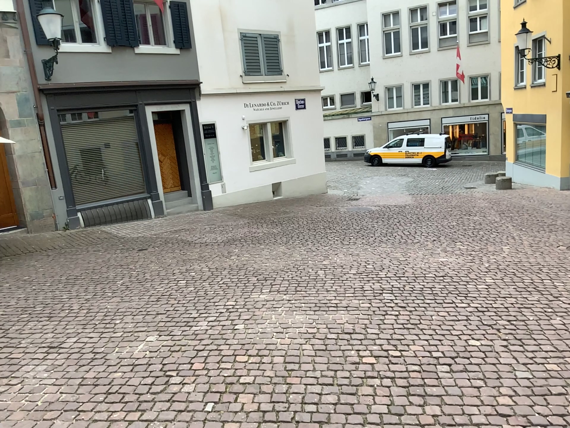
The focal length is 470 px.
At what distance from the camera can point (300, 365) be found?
335cm

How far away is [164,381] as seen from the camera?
10.5 ft

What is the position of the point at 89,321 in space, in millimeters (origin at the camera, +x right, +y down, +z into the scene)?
(-1824, 1019, 4527)

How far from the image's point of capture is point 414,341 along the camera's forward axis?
373cm

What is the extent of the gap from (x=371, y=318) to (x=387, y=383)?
3.93 feet

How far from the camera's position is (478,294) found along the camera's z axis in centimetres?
484

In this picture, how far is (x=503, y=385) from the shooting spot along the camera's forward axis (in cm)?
300

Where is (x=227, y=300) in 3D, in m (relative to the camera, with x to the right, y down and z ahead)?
(-0.55, 0.90, 4.91)

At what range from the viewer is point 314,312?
4461 millimetres

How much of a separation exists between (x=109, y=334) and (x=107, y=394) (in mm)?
1155

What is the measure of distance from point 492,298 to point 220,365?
2.85 m

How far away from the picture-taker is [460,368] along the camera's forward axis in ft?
10.7

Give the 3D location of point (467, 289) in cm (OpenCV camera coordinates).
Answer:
(197, 79, 499)

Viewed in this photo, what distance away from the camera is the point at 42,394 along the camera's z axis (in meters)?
3.06

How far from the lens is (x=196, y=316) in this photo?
4480mm
